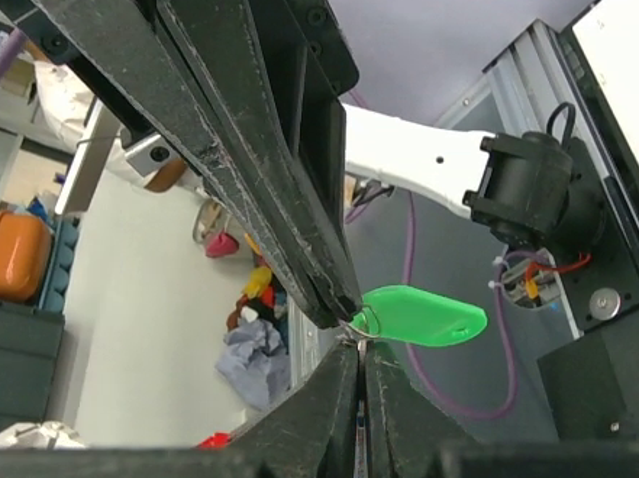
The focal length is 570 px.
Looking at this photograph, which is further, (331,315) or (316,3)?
(316,3)

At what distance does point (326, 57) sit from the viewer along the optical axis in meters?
0.176

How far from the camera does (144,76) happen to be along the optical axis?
0.129 meters

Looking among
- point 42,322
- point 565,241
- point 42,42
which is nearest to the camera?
point 42,42

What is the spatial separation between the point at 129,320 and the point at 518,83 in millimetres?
2181

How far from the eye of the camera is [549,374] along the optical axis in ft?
1.697

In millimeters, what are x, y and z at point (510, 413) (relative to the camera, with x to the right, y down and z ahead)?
(191, 174, 545)

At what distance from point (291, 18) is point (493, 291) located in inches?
20.07

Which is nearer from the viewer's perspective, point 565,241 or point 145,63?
point 145,63

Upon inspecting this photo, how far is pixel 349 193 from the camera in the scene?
36.47 inches

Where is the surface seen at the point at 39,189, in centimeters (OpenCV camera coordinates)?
(-140.0, -24.6, 301.8)

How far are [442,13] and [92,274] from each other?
2.236m

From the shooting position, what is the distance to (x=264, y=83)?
0.128m

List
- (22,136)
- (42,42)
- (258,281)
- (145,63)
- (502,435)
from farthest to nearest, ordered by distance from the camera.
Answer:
(22,136), (258,281), (502,435), (42,42), (145,63)

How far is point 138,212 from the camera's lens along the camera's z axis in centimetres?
291.5

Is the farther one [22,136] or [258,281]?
[22,136]

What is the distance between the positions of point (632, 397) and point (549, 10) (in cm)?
46.8

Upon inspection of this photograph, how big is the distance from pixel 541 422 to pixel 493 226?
199 millimetres

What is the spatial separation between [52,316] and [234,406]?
819mm

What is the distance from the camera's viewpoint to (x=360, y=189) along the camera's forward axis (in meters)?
0.919

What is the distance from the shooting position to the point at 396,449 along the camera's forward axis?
74mm

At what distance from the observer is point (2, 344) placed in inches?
82.20

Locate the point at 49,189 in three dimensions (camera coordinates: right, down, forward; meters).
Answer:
(-1.361, -0.249, 3.043)
